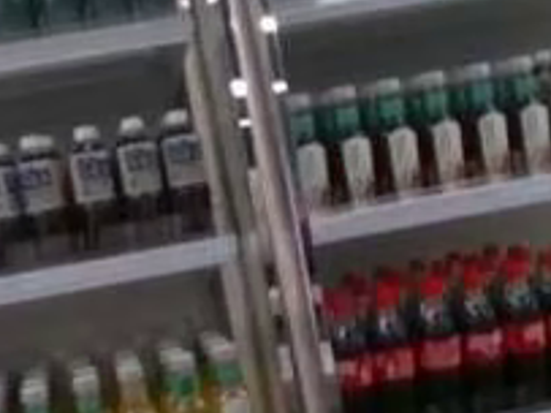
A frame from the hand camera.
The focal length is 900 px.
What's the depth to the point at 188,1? 137.0 cm, roughly.
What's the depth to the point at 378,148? 143.8 cm, roughly.
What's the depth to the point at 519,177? 148.8 cm, roughly.
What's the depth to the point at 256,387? 132.2 cm, roughly.
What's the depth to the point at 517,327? 142.0 cm, roughly.
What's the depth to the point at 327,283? 167.0 cm, roughly.
